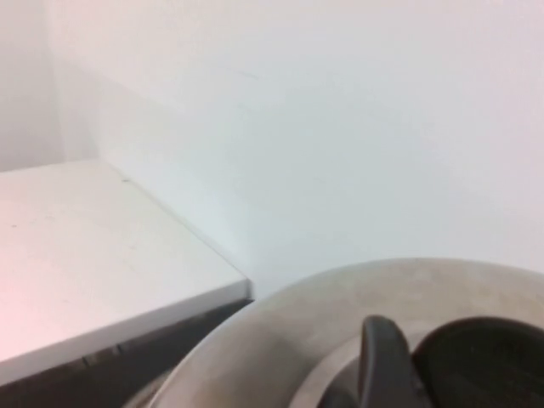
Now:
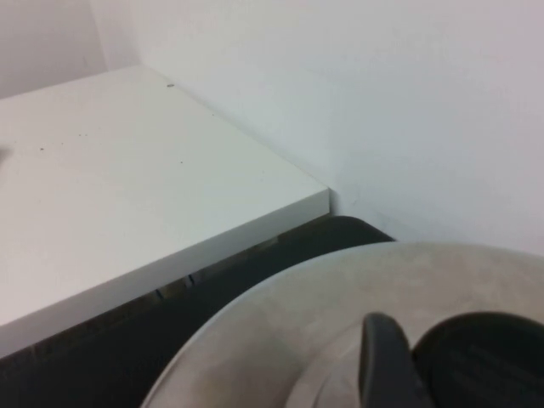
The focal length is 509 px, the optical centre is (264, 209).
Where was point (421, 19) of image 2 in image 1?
[308, 177]
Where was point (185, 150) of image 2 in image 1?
[136, 238]
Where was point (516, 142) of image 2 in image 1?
[359, 260]
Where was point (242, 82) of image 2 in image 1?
[187, 189]
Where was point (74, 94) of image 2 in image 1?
[40, 181]
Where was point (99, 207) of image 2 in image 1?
[63, 281]
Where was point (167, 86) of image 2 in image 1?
[121, 180]
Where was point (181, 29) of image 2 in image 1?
[141, 141]
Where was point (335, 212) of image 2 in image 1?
[251, 296]
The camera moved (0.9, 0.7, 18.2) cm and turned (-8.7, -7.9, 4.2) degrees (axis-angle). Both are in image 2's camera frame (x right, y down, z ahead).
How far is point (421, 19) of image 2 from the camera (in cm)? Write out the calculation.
In image 1: (308, 177)
Lens distortion: small
Corrected for the turn = (308, 177) rotated by (8.7, 7.9, -4.2) degrees = (376, 90)
Parallax in y = 90 - 19 = 71 px
Pixels from centre = 90 - 209 = -119 px
Depth = (focal length * move down - pixels from centre * move ahead) / parallax = (509 * 0.7 - (-119) * 18.2) / 71 = (356.3 - (-2165.8)) / 71 = 2522.1 / 71 = 35.5 cm
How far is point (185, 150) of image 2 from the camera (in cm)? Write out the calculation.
In image 1: (136, 238)
Lens distortion: small
Corrected for the turn = (136, 238) rotated by (8.7, 7.9, -4.2) degrees = (208, 167)
Parallax in x = 208 - 185 = 23 px
Pixels from centre = 208 - 264 = -56 px
Depth = (focal length * move right - pixels from centre * move ahead) / parallax = (509 * 0.9 - (-56) * 18.2) / 23 = (458.1 - (-1019.2)) / 23 = 1477.3 / 23 = 64.2 cm
